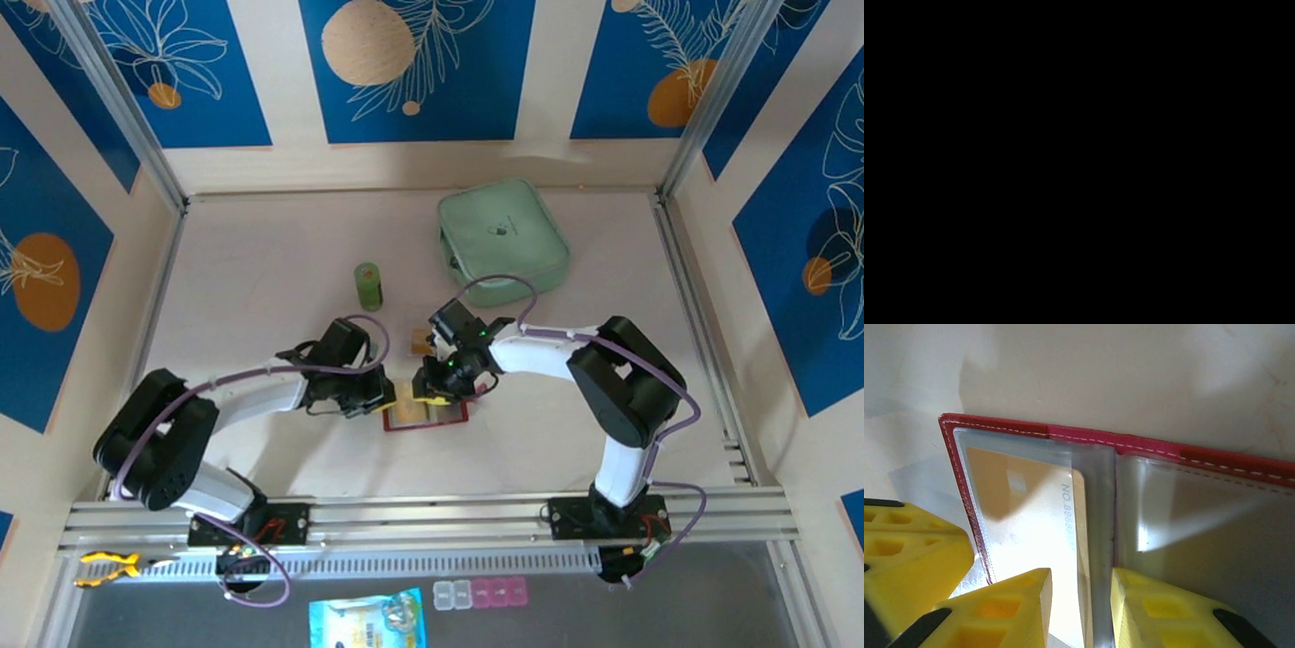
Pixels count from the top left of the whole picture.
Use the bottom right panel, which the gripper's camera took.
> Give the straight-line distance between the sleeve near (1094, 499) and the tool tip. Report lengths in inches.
Something like 1.4 inches.
